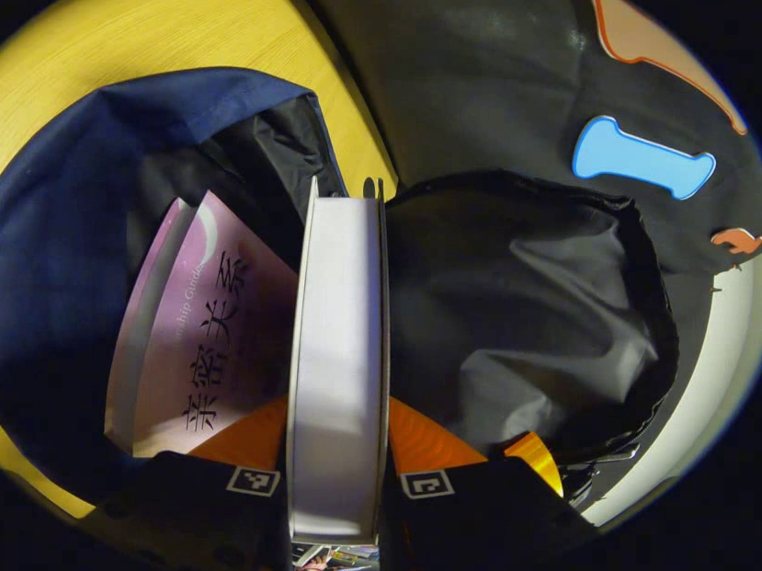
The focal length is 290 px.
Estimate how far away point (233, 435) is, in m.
0.092
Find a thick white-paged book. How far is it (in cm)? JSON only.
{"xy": [335, 443], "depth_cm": 9.3}
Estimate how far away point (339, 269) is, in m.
0.130
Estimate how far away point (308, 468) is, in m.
0.086
